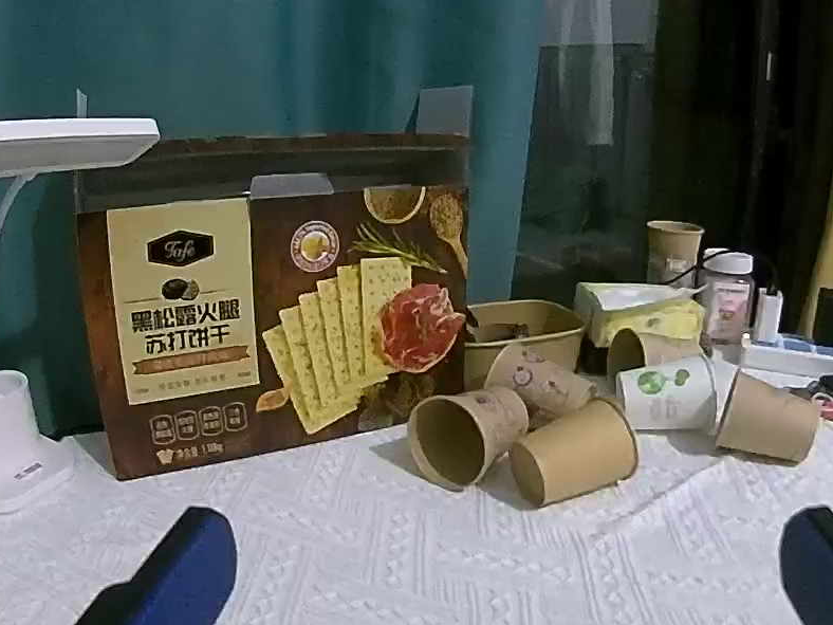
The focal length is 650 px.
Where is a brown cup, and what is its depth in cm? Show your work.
Pixel: (586, 449)
Edges: (518, 485), (630, 428)
Span in pixels = sqrt((630 - 518)^2 + (485 - 428)^2) = 126 px
Physical span: about 9.3 cm
Depth = focal length * physical span / span in pixels = 650 * 9.3 / 126 = 48.0 cm
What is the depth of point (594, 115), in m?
1.504
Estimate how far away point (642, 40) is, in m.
1.382
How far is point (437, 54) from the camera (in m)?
0.600
